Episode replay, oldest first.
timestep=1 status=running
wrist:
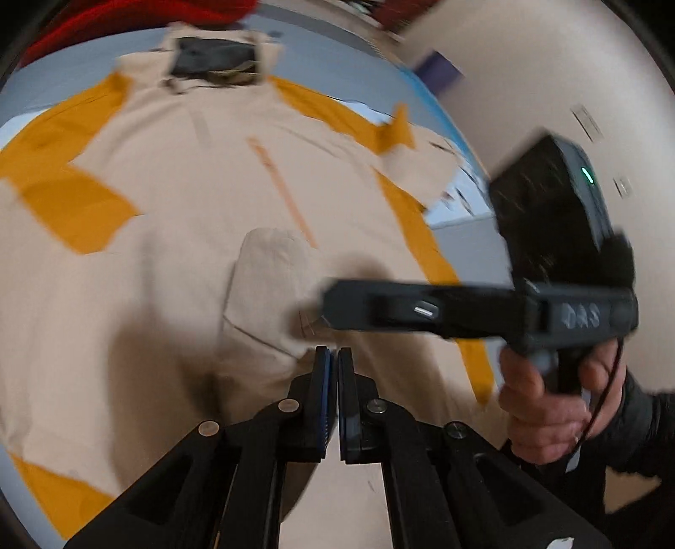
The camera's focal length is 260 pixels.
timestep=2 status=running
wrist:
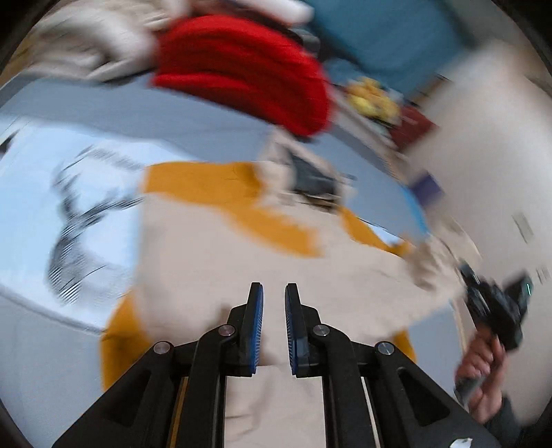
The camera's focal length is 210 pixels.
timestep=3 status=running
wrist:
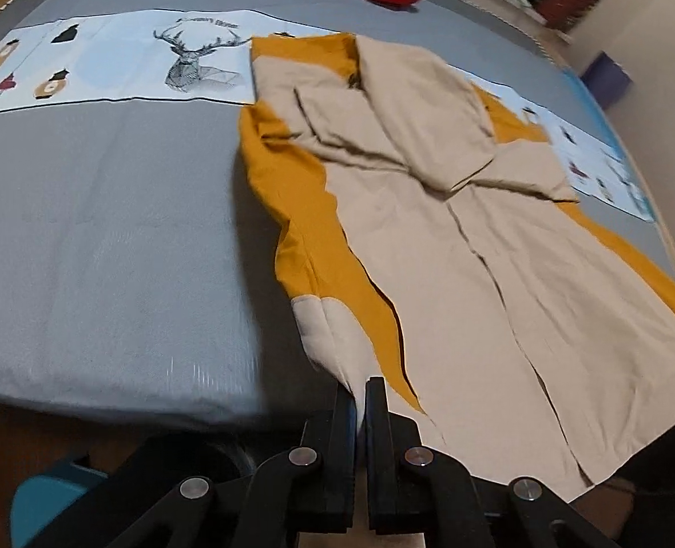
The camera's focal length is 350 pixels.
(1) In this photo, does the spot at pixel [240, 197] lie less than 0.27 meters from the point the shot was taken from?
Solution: No.
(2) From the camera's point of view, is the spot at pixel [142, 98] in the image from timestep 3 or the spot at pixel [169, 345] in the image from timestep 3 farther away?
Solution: The spot at pixel [142, 98] in the image from timestep 3.
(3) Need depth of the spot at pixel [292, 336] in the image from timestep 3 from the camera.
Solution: 0.33 meters.
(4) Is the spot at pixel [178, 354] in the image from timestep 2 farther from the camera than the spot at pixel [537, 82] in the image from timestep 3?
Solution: No.
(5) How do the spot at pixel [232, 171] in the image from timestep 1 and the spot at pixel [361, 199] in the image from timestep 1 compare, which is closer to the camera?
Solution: The spot at pixel [232, 171] in the image from timestep 1.
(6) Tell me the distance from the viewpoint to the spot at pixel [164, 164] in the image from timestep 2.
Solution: 0.30 meters.
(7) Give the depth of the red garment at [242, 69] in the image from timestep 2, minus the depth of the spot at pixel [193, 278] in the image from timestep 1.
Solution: 0.28 meters.
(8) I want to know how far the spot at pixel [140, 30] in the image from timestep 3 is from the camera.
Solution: 0.47 meters.
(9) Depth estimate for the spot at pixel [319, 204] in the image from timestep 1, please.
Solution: 0.29 meters.
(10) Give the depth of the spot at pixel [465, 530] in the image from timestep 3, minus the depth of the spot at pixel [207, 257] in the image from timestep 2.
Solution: -0.20 meters.
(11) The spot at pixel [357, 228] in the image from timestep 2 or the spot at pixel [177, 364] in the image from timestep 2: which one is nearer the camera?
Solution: The spot at pixel [177, 364] in the image from timestep 2.
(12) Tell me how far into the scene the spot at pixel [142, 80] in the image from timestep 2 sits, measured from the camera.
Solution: 0.38 meters.
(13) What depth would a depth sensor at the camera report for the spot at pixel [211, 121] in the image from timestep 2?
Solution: 0.44 meters.
